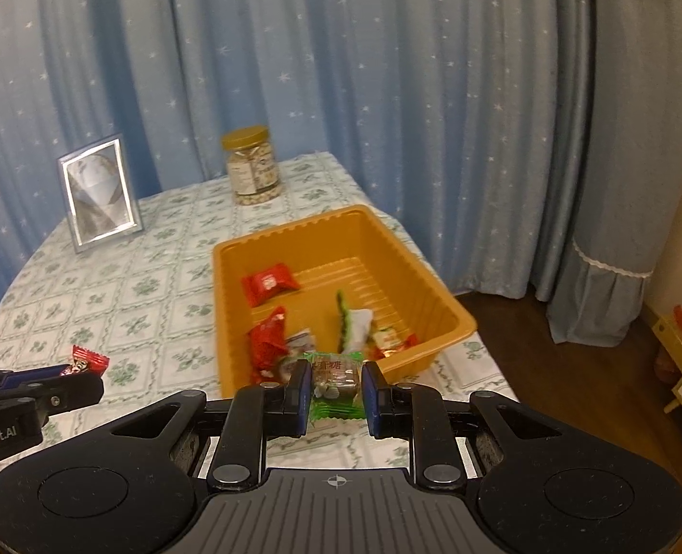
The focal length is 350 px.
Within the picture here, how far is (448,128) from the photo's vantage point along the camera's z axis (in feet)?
3.184

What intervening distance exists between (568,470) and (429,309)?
0.963 ft

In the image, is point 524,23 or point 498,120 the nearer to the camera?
point 524,23

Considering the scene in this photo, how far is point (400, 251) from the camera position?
1.281 feet

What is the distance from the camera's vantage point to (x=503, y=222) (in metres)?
1.275

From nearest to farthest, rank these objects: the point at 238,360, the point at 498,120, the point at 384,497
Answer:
the point at 384,497 < the point at 238,360 < the point at 498,120

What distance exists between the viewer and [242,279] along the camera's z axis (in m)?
0.465

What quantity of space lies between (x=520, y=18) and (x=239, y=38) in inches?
33.77

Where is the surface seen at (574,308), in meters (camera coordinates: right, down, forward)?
(0.876, 0.113, 1.147)

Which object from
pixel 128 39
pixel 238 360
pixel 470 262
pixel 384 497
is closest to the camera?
pixel 384 497

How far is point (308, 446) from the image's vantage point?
28.7cm

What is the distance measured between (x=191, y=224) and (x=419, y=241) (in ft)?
2.523

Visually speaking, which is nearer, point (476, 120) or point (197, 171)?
point (197, 171)

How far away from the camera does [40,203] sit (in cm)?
79.3

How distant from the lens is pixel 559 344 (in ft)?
4.073

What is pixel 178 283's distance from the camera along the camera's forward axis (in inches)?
19.94

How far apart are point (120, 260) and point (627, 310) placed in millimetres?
1566

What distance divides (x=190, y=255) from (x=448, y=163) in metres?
0.787

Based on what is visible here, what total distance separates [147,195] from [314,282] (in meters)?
0.684

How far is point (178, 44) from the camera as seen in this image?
0.684 metres

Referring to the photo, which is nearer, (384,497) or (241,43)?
(384,497)

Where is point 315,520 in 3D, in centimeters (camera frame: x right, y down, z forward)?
(-0.4, 3.7, 4.6)

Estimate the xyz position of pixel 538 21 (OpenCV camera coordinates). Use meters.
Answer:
(0.620, -0.800, 0.791)
